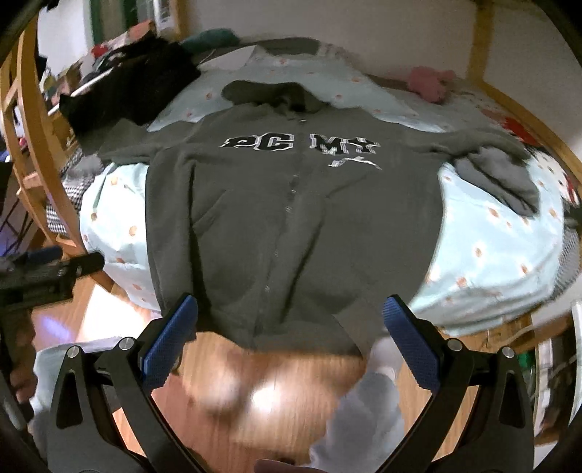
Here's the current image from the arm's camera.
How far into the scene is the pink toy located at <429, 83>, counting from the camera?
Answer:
approximately 0.78 m
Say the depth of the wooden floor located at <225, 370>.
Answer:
approximately 0.65 m
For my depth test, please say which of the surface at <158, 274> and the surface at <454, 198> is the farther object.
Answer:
the surface at <454, 198>
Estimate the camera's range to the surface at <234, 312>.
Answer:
approximately 0.36 m
